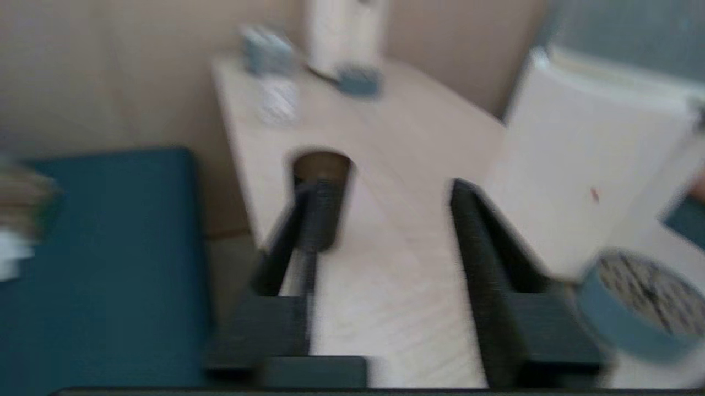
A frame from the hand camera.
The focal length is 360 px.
- How far is the cup at (322, 163) from where the picture was taken? Round it. Use a full sentence.
- From the lens, the cup at (322, 163) is about 16 in away.
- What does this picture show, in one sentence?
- A blurry view past two gripper fingers shows a pale tabletop with a dark brown cup-like container and other items on it, beside a flat teal surface on the left and a white object with a round blue-grey part on the right.
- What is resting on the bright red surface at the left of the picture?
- That surface is dark blue-green, not red.
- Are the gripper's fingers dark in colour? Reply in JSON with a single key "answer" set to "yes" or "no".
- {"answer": "yes"}
